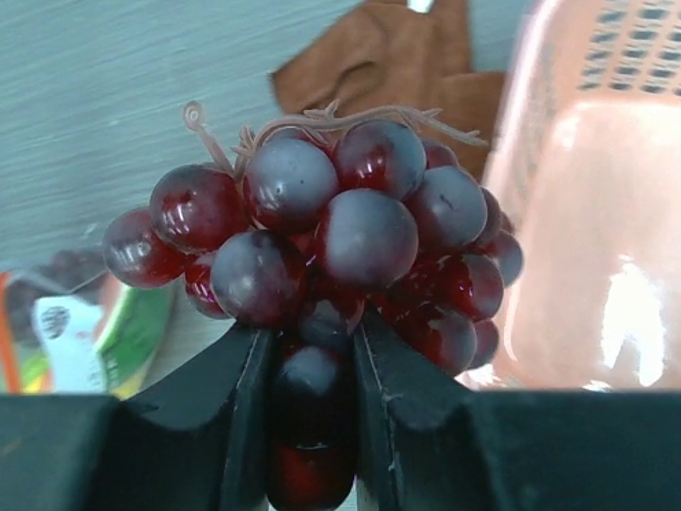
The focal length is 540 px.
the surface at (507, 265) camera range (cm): 15.6
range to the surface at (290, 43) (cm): 52.7
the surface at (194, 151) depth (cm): 55.1
